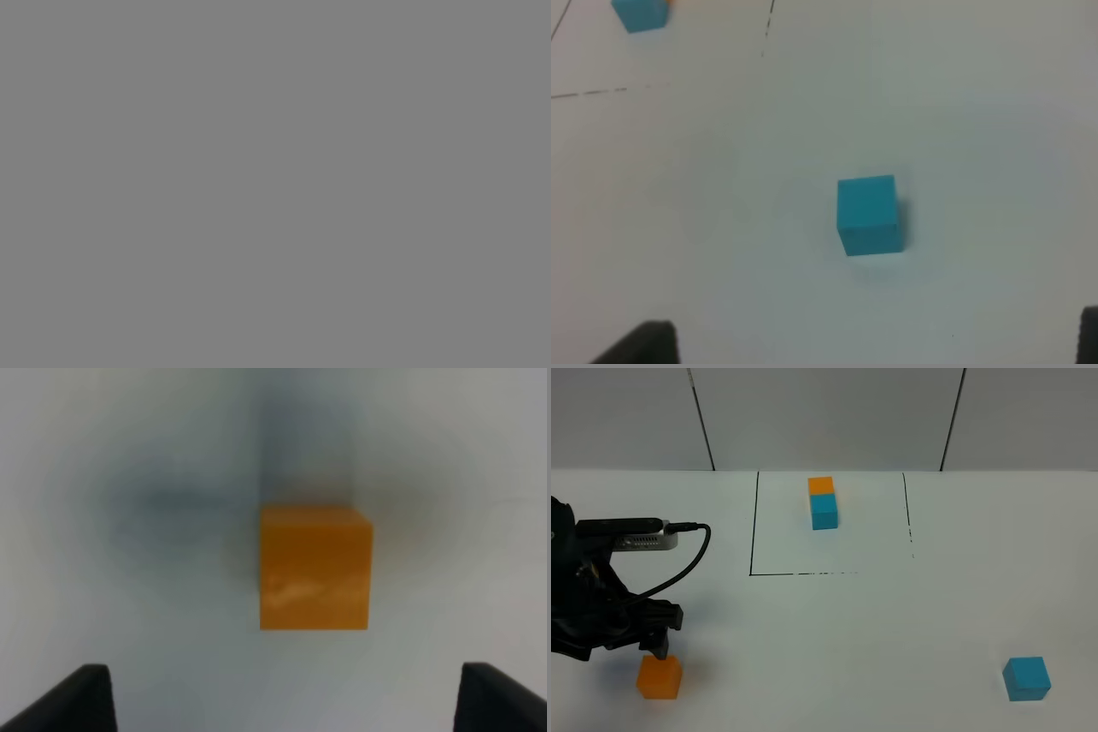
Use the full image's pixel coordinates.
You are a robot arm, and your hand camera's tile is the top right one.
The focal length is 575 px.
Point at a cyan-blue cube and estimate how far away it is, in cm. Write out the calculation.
Position in the image: (870, 214)
Edges: (865, 178), (872, 254)
Apparent size = sqrt((872 - 865)**2 + (254 - 178)**2) = 76 px
Actual size ~ 5.5 cm
Depth = focal length * actual size / apparent size = 575 * 5.5 / 76 = 41.6 cm
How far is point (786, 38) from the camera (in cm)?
57.6
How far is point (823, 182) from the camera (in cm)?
46.2
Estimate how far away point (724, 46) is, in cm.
58.2
